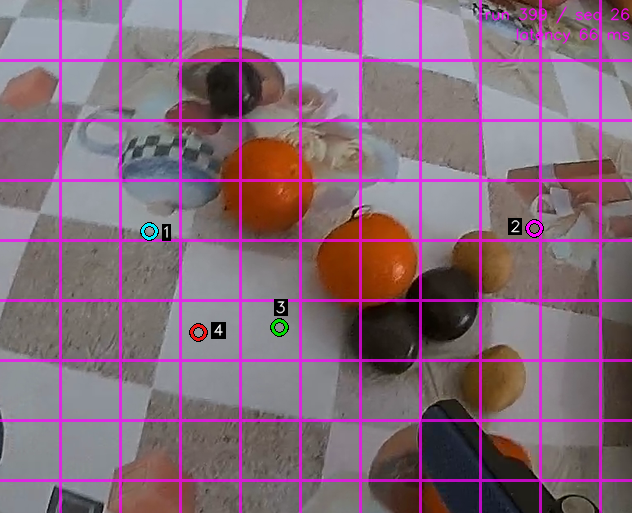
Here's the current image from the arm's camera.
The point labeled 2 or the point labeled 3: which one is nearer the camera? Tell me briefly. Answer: Looks like the point labeled 3.
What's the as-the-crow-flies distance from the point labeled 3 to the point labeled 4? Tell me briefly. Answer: About 3.1 cm.
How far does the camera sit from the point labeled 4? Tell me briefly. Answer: Around 18.3 cm.
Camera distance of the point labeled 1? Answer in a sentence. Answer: It's 19.7 cm away.
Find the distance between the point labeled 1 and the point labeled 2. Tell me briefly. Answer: Close to 18.1 cm.
